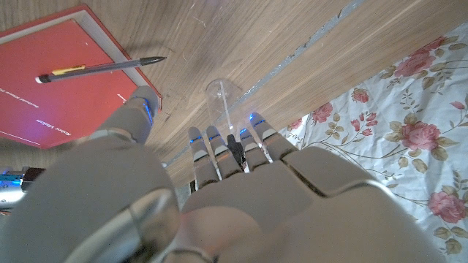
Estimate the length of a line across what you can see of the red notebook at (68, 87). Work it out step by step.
True span ≈ 17.5 cm
Opposite edges: (45, 17), (85, 135)
Apparent span = √((85 - 45)² + (135 - 17)²) = 125 px
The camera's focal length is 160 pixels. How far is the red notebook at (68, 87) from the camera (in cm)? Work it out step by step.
Distance from the camera = focal length × true span / apparent span = 160 × 17.5 / 125 = 22.4 cm
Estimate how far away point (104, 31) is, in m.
0.199
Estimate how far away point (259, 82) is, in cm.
34.8
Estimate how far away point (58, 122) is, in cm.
25.9
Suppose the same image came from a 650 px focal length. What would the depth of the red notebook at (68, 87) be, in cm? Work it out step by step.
Distance from the camera = focal length × true span / apparent span = 650 × 17.5 / 125 = 91.0 cm
